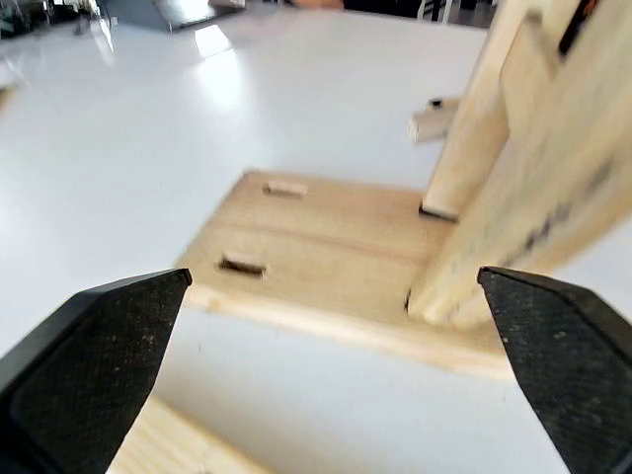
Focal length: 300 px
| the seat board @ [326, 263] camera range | 0.228m. |
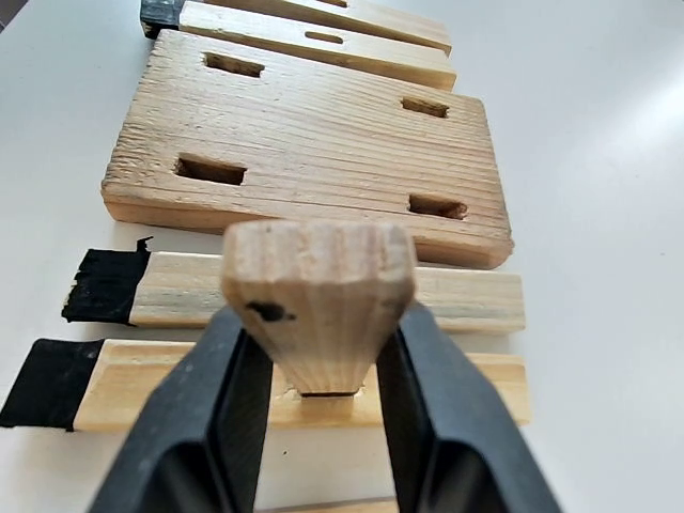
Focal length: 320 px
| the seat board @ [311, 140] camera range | 0.176m. |
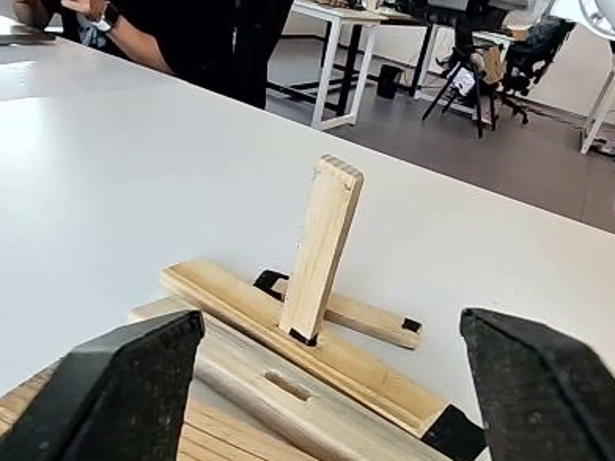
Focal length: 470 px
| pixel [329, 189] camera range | 0.255m. |
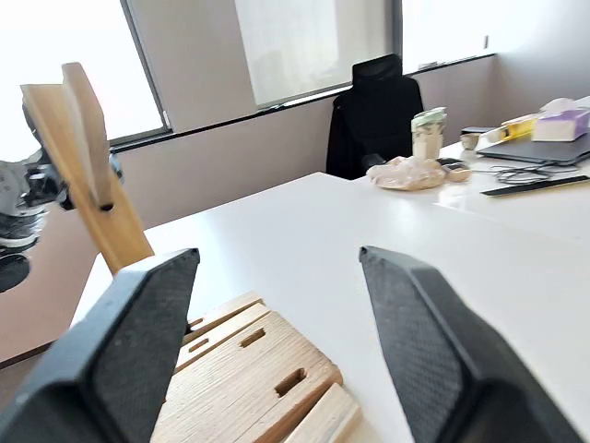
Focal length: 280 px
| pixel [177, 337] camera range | 0.083m. |
